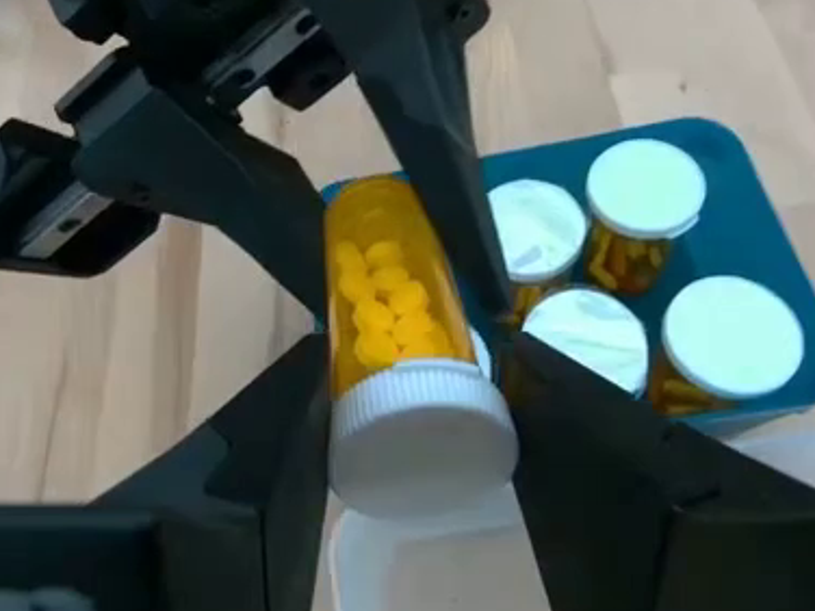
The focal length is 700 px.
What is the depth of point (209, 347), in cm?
35.5
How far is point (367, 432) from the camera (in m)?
0.089
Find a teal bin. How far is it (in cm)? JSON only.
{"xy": [738, 245], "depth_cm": 27.3}
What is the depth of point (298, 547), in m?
0.075
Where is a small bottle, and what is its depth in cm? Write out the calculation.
Location: (647, 180)
Edge pixels: (644, 292), (648, 140)
Span in pixels = sqrt((648 - 644)^2 + (292 - 140)^2) = 152 px
True span: about 6.5 cm
Depth = focal length * true span / span in pixels = 700 * 6.5 / 152 = 29.9 cm
